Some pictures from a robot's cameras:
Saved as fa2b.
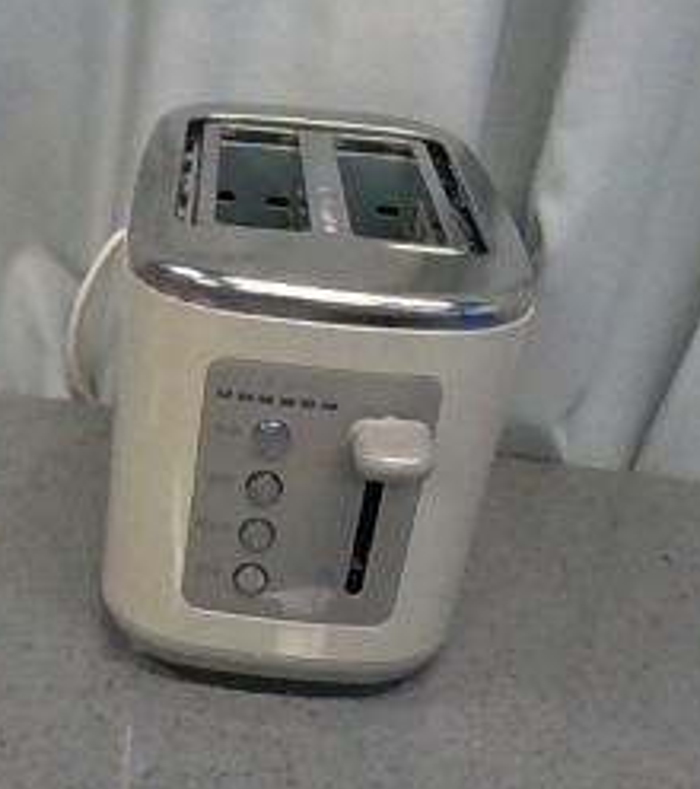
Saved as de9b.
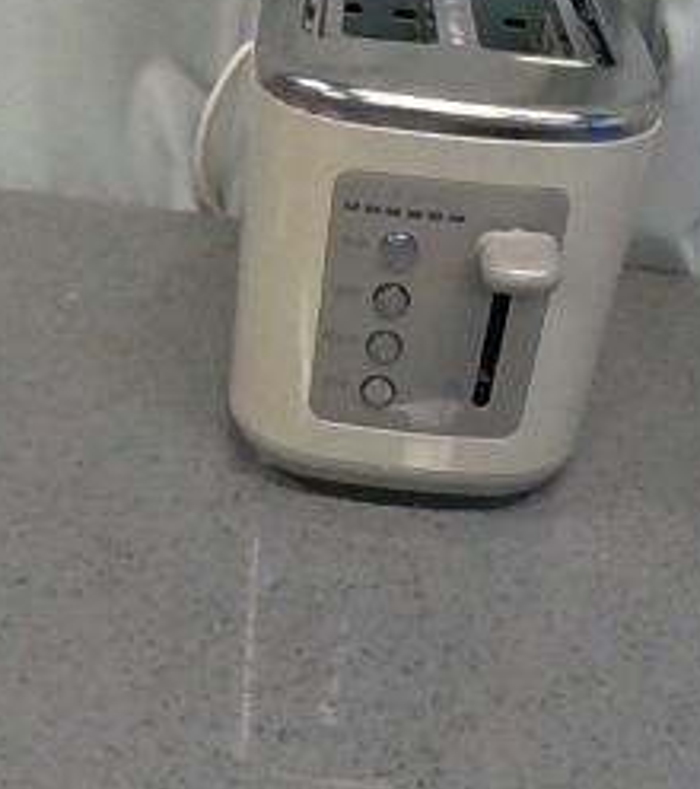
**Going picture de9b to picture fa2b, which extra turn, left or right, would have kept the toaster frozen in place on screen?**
left

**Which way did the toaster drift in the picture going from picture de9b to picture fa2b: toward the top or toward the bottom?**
toward the bottom

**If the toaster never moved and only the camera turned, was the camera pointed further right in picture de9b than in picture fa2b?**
no

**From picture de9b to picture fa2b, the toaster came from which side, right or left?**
right

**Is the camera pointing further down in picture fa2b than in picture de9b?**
no

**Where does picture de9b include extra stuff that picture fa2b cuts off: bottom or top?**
bottom

